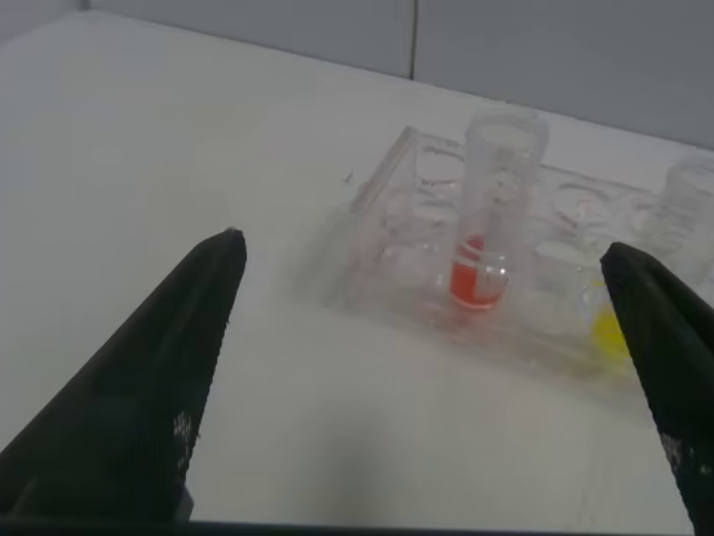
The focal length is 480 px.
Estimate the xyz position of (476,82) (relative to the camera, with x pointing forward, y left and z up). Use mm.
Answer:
(414, -104, 161)

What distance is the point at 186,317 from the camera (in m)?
0.09

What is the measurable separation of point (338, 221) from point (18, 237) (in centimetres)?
21.6

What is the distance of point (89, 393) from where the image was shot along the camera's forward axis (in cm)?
7.3

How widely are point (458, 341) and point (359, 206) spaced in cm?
13.0

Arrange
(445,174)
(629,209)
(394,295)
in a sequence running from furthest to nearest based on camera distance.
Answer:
(445,174), (629,209), (394,295)

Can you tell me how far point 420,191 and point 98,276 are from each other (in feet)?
0.73

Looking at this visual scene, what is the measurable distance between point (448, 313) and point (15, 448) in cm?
22.9

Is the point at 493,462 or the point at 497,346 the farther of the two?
the point at 497,346

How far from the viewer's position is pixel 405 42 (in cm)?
41.8

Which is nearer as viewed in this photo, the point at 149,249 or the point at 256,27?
the point at 149,249

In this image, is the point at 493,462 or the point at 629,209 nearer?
the point at 493,462

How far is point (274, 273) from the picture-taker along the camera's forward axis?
306 millimetres

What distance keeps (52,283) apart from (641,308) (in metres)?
0.33

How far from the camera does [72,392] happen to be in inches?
2.89

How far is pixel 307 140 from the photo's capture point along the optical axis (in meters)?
0.40

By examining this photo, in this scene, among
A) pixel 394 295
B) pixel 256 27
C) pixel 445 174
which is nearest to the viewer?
pixel 394 295

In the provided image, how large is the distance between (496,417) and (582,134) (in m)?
0.26

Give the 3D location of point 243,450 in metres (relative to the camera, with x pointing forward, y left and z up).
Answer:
(0.231, 0.054, -0.086)

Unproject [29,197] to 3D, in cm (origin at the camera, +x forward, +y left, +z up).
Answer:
(36.6, 24.0, 5.2)

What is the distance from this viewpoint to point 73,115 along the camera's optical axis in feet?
1.45

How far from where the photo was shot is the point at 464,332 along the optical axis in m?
0.27

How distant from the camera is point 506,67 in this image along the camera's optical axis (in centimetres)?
39.5
